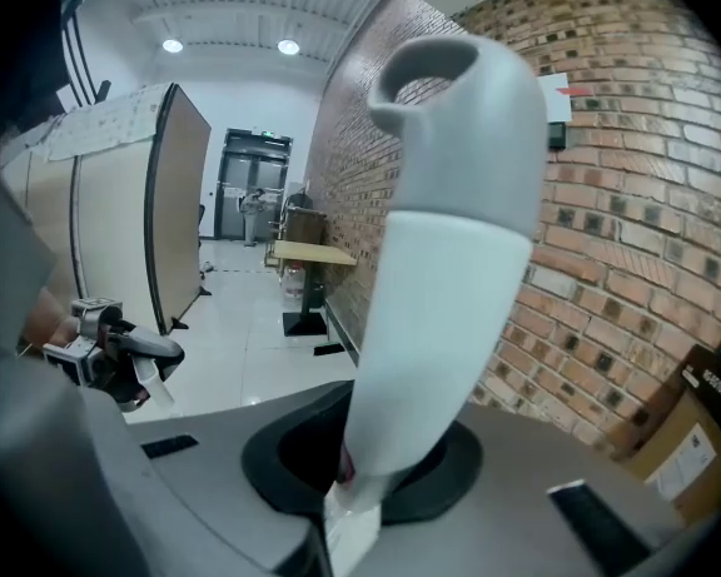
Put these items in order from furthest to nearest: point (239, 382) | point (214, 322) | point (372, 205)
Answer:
point (214, 322) → point (372, 205) → point (239, 382)

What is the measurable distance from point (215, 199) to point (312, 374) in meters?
5.69

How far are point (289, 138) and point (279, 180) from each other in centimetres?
133.1

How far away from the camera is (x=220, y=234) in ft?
14.99

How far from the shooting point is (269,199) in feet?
16.12

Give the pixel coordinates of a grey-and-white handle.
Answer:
(455, 222)

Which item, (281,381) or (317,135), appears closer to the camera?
(281,381)

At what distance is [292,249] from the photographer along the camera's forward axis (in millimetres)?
1393

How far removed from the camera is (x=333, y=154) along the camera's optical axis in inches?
89.76

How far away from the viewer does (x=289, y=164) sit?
4.80m

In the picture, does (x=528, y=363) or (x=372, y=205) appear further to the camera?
(x=372, y=205)

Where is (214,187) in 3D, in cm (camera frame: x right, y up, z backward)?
(-400.3, 276.5, -409.5)

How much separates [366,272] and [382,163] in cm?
76.1

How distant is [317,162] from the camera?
3.33 m

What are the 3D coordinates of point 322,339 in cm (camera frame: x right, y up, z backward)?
(-33.1, -44.3, -159.2)

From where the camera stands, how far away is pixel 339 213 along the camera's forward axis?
187.0 centimetres

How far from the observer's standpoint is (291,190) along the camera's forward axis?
14.975 feet

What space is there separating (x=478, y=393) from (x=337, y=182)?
7.527ft
